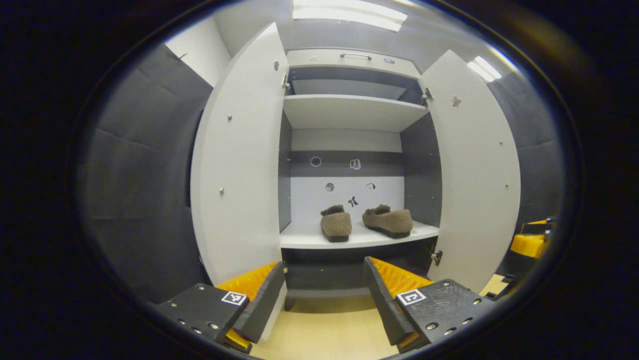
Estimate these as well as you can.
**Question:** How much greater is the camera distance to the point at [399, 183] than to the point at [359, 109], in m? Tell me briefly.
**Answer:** It's 0.164m deeper.

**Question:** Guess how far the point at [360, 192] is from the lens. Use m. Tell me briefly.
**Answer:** 0.668m.

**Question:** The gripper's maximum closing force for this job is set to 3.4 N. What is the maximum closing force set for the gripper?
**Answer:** The maximum closing force is set to 3.4 N.

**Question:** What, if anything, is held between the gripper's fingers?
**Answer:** Nothing is held between the gripper's fingers.

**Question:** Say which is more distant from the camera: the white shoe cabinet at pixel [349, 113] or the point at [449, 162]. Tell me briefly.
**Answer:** That's the white shoe cabinet at pixel [349, 113].

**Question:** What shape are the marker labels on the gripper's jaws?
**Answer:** The marker labels are square.

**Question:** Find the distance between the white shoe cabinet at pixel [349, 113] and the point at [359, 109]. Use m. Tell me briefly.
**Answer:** Roughly 0.051m.

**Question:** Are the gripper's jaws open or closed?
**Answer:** The gripper's jaws are open.

